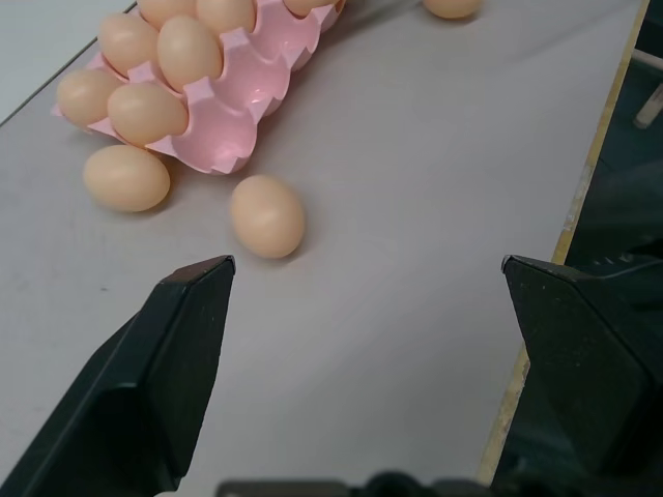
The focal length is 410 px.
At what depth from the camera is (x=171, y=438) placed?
6.5 centimetres

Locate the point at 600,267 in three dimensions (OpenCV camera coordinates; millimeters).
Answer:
(328, 21, 492)

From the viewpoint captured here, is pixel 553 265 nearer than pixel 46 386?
Yes

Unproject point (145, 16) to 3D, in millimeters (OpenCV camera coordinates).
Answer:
(-129, -164, 280)

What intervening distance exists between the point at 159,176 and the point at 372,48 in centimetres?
17.7

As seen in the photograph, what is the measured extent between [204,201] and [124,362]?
0.200m

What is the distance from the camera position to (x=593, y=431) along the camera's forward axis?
0.070 m

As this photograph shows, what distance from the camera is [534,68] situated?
0.274 m

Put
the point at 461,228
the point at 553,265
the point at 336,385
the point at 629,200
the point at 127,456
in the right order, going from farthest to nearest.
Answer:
the point at 629,200, the point at 461,228, the point at 336,385, the point at 553,265, the point at 127,456

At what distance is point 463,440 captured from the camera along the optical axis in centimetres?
18.1

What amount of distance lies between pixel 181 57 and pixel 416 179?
6.32 inches

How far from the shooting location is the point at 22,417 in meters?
0.203

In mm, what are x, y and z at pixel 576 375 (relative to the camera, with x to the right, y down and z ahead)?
(45, 23, 75)

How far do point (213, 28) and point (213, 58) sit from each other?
2.8 cm

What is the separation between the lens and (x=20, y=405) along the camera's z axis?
0.205 meters

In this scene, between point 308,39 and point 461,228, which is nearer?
point 461,228

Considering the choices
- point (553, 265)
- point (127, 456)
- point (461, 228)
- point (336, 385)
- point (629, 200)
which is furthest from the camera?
point (629, 200)

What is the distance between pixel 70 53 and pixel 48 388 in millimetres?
267

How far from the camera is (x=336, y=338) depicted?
0.203m

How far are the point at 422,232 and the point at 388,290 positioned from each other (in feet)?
0.130

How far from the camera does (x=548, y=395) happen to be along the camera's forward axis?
0.084 metres

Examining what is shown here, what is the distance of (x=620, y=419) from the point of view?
63mm

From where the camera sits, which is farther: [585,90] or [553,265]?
[585,90]
